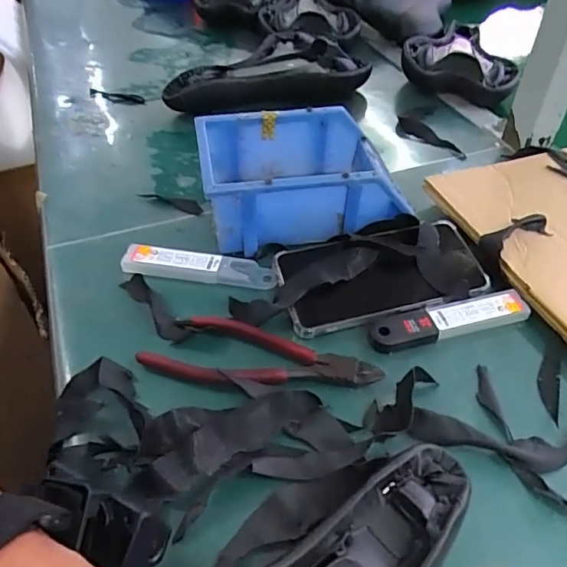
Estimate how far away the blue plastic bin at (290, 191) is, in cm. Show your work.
Endpoints: (217, 248), (412, 208)
True span ≈ 18.0 cm
Apparent span = √((412 - 217)² + (248 - 208)²) = 199 px
Focal length ≈ 520 px
Depth = focal length · true span / apparent span = 520 · 18.0 / 199 = 47.0 cm
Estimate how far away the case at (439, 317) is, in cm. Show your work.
Endpoints: (368, 338), (525, 301)
True span ≈ 12.4 cm
Apparent span = √((525 - 368)² + (338 - 301)²) = 161 px
Depth = focal length · true span / apparent span = 520 · 12.4 / 161 = 40.0 cm
